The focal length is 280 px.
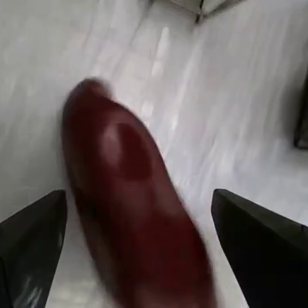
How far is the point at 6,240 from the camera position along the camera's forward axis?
2.43 inches

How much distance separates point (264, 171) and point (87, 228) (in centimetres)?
9.7

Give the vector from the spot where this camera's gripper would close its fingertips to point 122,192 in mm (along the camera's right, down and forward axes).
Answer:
(-6, -4, -2)

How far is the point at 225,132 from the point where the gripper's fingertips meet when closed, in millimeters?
67

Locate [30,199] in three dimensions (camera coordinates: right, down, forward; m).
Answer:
(-0.054, 0.020, 0.114)

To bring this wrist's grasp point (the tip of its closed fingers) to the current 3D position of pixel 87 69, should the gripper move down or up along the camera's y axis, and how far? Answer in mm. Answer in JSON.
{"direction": "up", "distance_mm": 59}

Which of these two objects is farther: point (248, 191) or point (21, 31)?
point (248, 191)

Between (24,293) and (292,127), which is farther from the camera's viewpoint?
(292,127)

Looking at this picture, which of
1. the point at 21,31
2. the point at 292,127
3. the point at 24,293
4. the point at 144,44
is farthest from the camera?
the point at 292,127

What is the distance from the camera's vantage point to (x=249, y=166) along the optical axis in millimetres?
154

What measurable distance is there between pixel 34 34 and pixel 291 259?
12.9cm

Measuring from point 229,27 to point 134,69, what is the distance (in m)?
0.062

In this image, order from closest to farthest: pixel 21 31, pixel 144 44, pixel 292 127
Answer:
pixel 21 31 < pixel 144 44 < pixel 292 127

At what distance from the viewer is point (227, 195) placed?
103mm

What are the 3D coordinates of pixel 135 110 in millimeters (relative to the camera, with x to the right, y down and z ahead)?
(-9, -21, 135)

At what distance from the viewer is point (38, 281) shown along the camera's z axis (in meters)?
0.073

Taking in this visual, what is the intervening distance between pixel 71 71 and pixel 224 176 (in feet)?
0.302

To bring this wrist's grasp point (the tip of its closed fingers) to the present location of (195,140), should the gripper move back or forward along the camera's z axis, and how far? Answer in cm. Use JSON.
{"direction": "forward", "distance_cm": 3.5}

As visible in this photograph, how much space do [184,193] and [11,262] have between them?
9.5cm

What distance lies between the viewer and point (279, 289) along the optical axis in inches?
2.94

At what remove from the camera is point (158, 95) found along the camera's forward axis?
14.0 centimetres

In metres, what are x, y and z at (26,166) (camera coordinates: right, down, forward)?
(-0.056, 0.005, 0.115)

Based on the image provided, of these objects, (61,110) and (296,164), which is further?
(296,164)

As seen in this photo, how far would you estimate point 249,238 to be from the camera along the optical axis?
0.086 meters

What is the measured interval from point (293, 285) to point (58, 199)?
0.070m

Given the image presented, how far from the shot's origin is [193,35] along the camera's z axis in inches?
5.95

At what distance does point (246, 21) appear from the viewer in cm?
16.5
